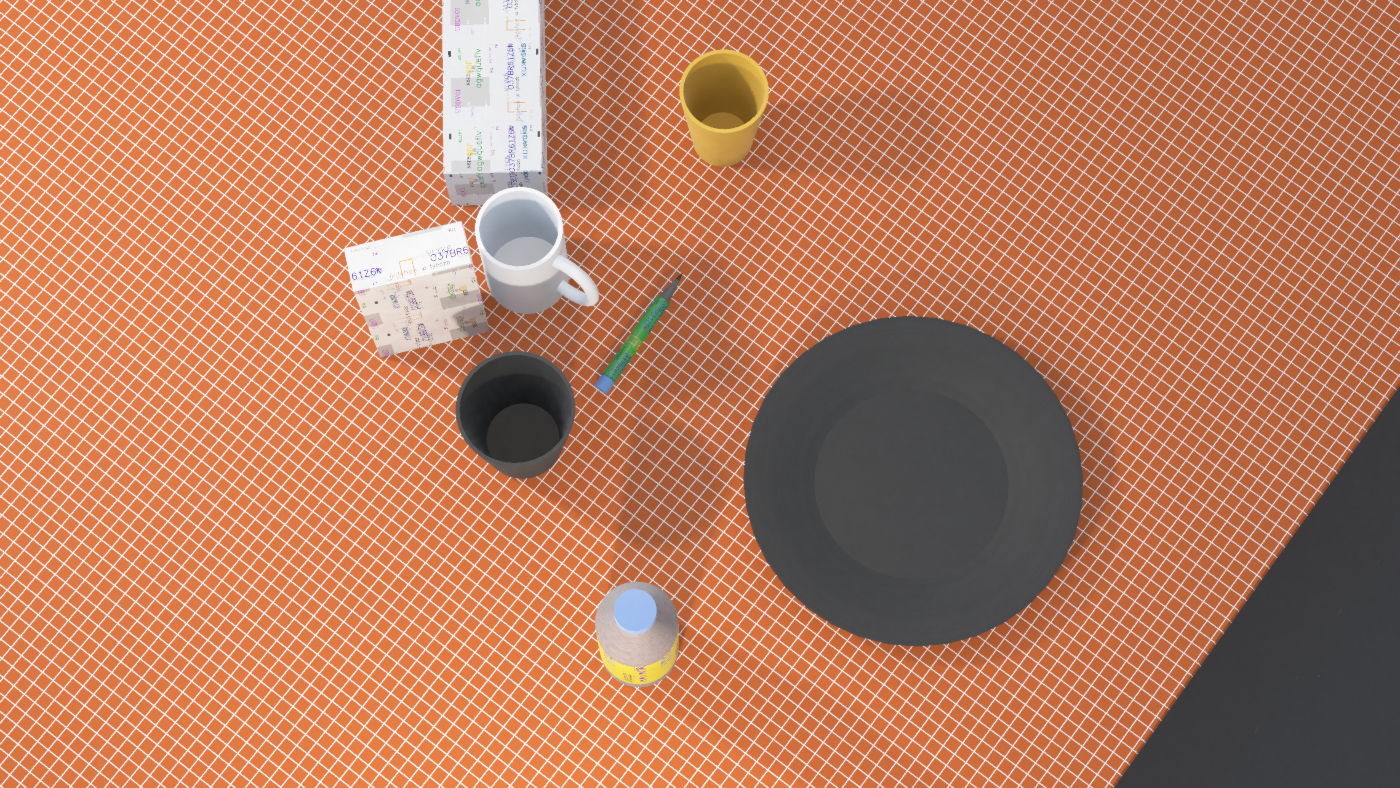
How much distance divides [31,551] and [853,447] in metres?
0.64

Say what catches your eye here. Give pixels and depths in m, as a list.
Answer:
- bottle (637, 634): 1.839 m
- cup (723, 104): 2.074 m

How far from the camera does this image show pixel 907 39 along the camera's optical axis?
210.8 centimetres

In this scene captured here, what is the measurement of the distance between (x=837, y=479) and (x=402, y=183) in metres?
0.42

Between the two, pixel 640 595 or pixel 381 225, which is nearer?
pixel 640 595

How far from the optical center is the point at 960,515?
6.561 feet

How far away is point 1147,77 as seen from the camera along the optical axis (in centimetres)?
210.0

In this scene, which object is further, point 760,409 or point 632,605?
point 760,409

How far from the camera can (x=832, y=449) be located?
201.3 cm

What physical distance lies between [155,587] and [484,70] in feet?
1.54

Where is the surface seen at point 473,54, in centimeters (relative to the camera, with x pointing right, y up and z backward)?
(-17.6, 26.4, -202.4)

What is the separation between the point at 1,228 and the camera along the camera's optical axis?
6.768 ft

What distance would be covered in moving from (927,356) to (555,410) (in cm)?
29.2

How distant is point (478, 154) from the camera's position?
200.2 centimetres

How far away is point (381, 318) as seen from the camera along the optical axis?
1.95 metres

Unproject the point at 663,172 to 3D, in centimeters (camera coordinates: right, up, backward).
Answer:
(-2.9, 17.7, -207.7)

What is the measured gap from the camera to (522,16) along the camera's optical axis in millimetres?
2032
